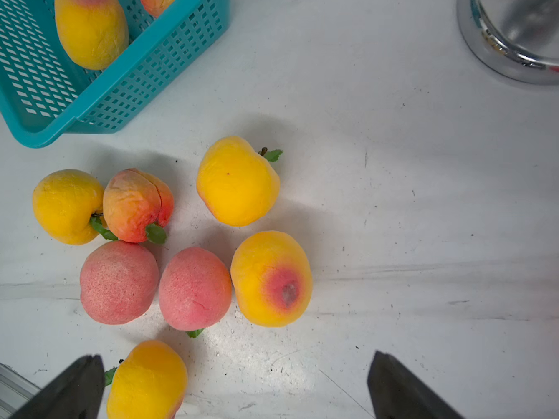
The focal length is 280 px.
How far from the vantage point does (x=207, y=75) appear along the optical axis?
0.315 meters

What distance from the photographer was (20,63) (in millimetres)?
265

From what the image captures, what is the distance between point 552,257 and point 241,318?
27.9cm

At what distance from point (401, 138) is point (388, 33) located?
0.326 feet

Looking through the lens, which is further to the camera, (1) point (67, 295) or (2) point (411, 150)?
(1) point (67, 295)

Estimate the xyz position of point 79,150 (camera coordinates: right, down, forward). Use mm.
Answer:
(-260, -72, 327)

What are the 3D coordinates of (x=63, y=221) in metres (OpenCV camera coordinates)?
(-0.216, 0.011, 0.248)

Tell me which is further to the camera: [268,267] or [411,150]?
[411,150]

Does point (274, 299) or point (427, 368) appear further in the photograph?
point (427, 368)

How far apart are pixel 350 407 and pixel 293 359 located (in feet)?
0.214

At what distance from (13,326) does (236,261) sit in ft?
1.131

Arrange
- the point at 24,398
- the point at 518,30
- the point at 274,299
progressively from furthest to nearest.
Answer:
the point at 24,398 → the point at 518,30 → the point at 274,299

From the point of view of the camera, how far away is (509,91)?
11.36 inches

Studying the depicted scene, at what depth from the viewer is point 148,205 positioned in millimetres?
258

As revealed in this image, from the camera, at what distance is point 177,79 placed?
0.318 meters

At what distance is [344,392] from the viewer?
286mm

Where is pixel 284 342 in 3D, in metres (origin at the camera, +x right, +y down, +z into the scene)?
(0.003, 0.129, 0.293)

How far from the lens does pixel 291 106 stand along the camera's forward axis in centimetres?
30.5

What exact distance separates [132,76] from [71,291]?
0.852 feet

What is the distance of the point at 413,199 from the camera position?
291 mm

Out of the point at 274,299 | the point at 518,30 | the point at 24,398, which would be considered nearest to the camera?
the point at 274,299

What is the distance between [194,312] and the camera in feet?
0.776

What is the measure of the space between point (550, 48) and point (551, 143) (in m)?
0.072
